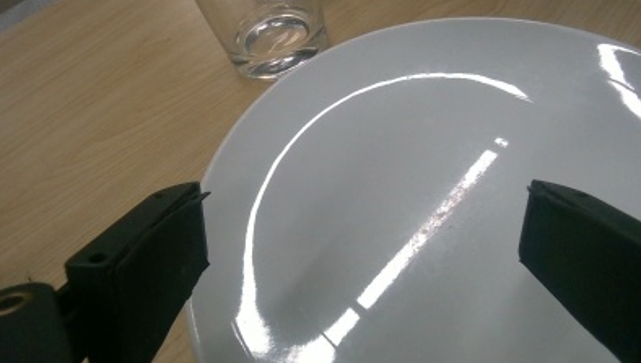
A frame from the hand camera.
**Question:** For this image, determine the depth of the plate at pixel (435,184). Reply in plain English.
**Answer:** In camera coordinates, the plate at pixel (435,184) has a depth of 0.145 m.

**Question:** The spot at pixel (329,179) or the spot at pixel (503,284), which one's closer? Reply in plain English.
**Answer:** For the spot at pixel (503,284) versus the spot at pixel (329,179), closer to the camera is the spot at pixel (503,284).

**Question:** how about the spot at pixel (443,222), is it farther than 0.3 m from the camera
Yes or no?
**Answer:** no

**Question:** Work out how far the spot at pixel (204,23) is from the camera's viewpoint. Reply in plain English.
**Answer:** From the viewpoint of this photo, the spot at pixel (204,23) is 0.267 m away.

